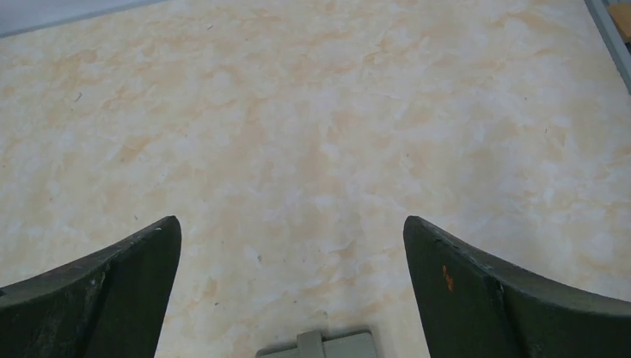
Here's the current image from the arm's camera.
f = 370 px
[INFO] the spot at pixel (301,165) distance from lens: 40.2 centimeters
[INFO] point-to-point distance the spot at pixel (301,165)–the spot at pixel (222,109): 13.0 centimeters
[INFO] the spot at pixel (288,348) vs the spot at pixel (272,233) nearer: The spot at pixel (288,348)
